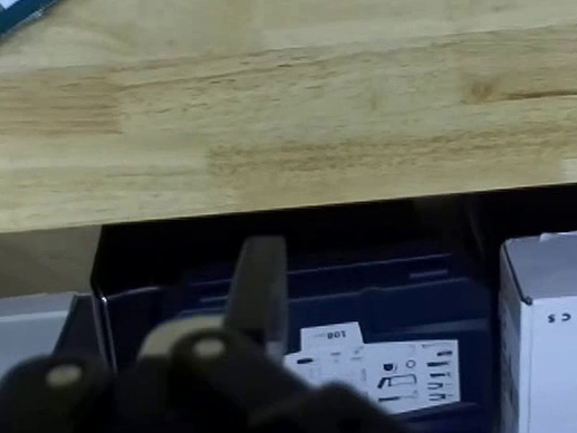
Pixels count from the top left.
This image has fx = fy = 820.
Find the depth of the point at x=352, y=45. Round it.
0.54 m
am i right that the point at x=398, y=188 is further from camera than the point at x=151, y=304
no
Using depth, how far is the point at x=69, y=200 from the point at x=352, y=45? Round it.
0.23 m
Depth of the point at x=28, y=163 from the viewer? Round it.
0.59 m
depth of the point at x=137, y=114
Round it.
0.57 m
How far off is the point at x=69, y=200 from whoever took this picture? Round it.
0.60 m
How far into the scene is the point at x=3, y=109, counting from the camera? Round it.
0.57 m
